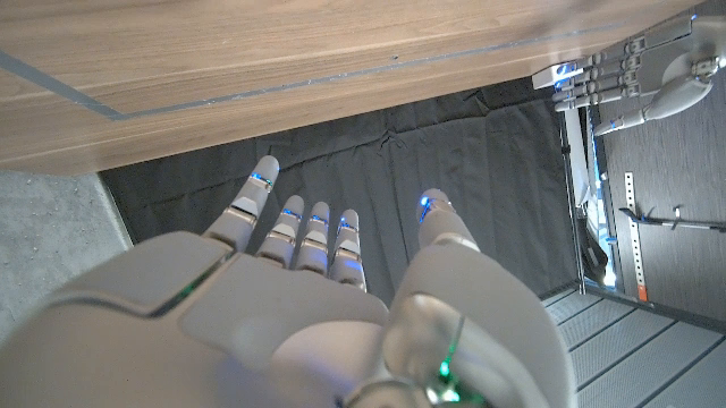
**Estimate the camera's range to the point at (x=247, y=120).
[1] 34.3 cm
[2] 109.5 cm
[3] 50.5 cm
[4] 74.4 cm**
3

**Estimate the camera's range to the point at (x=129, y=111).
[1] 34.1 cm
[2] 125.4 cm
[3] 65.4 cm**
1

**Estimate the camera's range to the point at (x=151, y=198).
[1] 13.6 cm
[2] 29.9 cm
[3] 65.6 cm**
3

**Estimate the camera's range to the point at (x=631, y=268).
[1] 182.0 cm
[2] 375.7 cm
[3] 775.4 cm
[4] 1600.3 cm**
1

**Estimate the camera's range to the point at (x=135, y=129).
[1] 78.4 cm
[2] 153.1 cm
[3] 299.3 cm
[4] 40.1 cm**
4

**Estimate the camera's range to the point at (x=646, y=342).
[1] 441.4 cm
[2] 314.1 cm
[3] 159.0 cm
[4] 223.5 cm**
3

